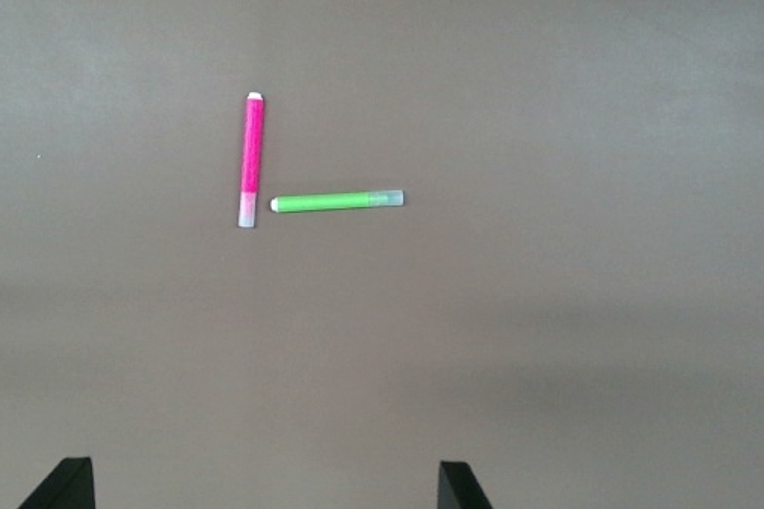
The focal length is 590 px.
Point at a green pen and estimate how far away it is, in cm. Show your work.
Position in the image: (360, 200)
Endpoints: (270, 205), (401, 197)
Apparent span = √((401 − 270)² + (205 − 197)²) = 131 px
Actual span ≈ 13.3 cm
Distance = focal length × actual span / apparent span = 590 × 13.3 / 131 = 59.9 cm
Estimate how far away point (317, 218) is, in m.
0.600
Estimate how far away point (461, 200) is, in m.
0.592
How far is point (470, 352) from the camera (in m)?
0.619
